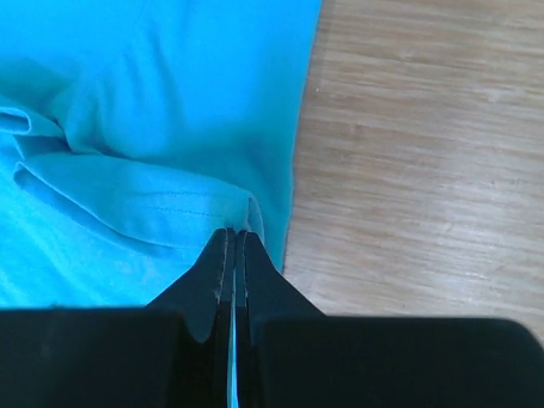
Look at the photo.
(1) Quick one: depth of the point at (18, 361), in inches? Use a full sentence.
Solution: The point at (18, 361) is at a depth of 1.3 inches.
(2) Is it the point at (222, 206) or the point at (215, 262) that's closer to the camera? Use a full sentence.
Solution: Of the point at (222, 206) and the point at (215, 262), the camera is closer to the point at (215, 262).
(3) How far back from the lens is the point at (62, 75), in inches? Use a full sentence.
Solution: The point at (62, 75) lies at roughly 8.1 inches from the camera.
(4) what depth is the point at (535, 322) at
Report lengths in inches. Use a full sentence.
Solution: The distance between the lens and the point at (535, 322) is 8.3 inches.
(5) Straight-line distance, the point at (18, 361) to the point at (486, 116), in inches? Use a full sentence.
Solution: Between the point at (18, 361) and the point at (486, 116), the distance is 7.8 inches.
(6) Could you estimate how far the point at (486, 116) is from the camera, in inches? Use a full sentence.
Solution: The distance between the lens and the point at (486, 116) is 7.6 inches.
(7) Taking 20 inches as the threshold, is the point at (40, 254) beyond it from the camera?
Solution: no
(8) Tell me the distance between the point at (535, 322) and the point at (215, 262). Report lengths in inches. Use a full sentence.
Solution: The real-world distance between the point at (535, 322) and the point at (215, 262) is approximately 6.5 inches.
